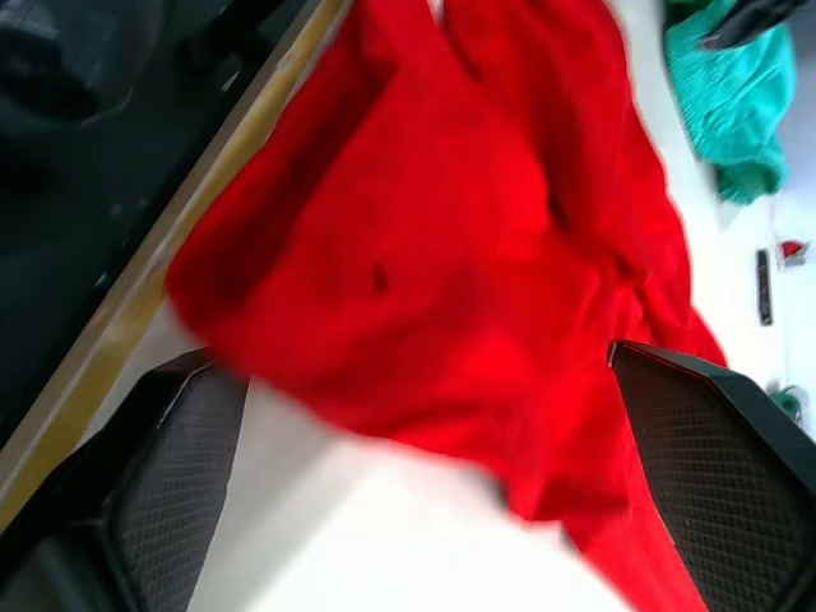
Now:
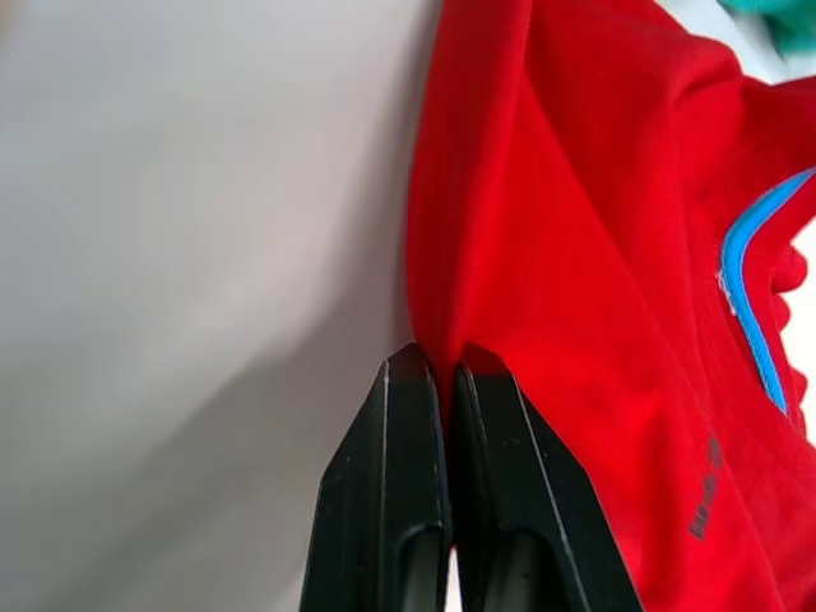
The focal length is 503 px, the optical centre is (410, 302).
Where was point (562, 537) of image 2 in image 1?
on the gripper
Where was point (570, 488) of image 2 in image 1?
on the gripper
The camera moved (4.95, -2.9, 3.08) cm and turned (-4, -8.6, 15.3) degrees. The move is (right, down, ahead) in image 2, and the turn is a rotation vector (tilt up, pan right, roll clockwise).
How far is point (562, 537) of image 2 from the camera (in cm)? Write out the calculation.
In image 1: it moves with the camera, so can't triangulate
Depth by eye ≈ 5.7 cm
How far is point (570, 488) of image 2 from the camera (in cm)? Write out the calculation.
In image 1: it moves with the camera, so can't triangulate
Depth by eye ≈ 6.2 cm
